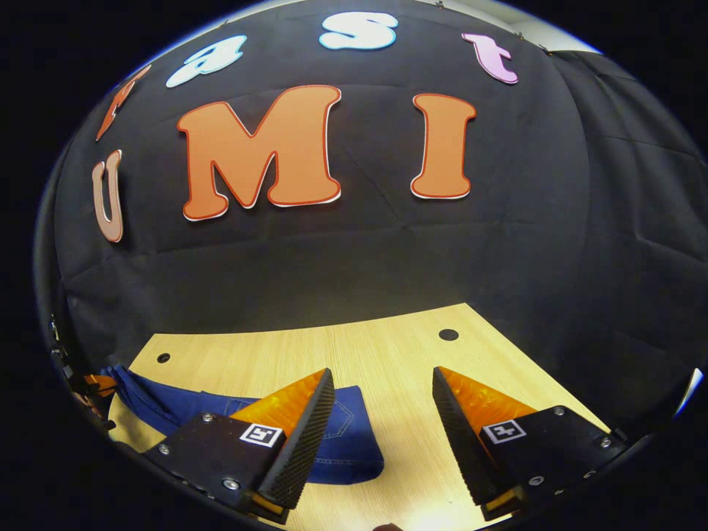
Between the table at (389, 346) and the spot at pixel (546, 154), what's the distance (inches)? 28.8 inches
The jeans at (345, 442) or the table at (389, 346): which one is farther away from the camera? the table
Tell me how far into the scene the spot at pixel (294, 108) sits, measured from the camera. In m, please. 0.352 meters
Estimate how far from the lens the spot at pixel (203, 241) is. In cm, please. 46.5 centimeters
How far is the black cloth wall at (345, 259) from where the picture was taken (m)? 0.554 meters
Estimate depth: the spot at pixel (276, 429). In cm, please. 7.0 centimeters
